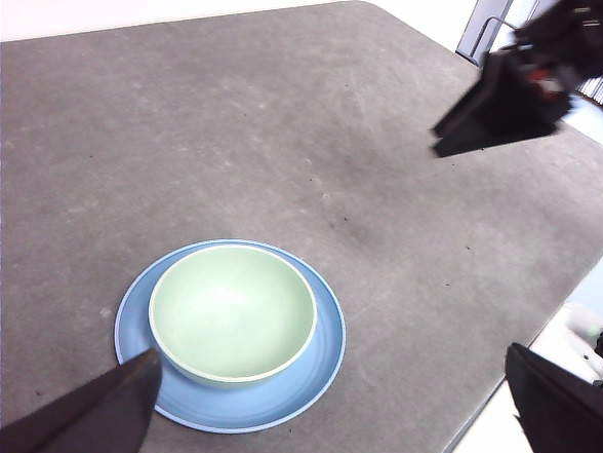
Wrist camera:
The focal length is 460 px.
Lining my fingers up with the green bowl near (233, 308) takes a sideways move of 100 mm to the left.
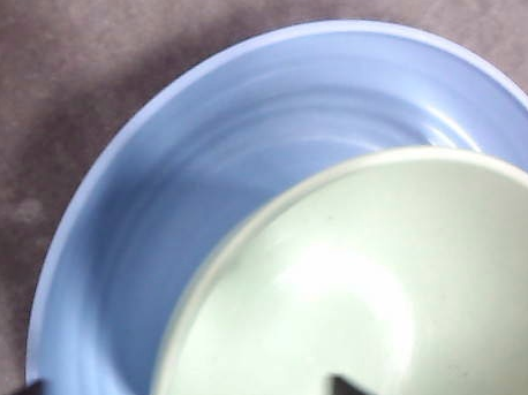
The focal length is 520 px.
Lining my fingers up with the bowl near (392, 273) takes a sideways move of 66 mm to the right.
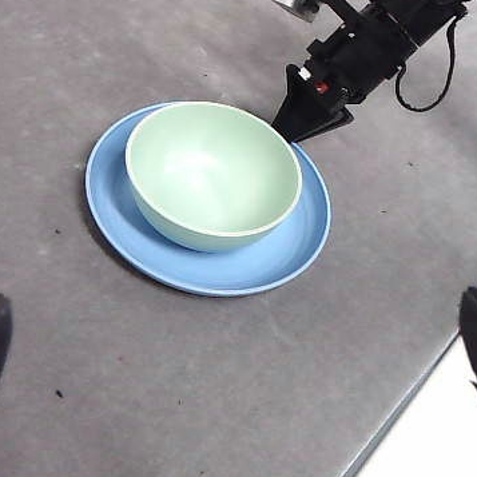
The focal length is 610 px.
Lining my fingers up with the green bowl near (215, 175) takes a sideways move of 21 mm to the left.
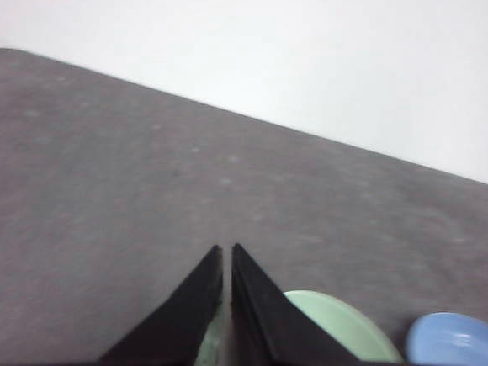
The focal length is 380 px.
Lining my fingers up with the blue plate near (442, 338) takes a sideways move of 238 mm to the right.
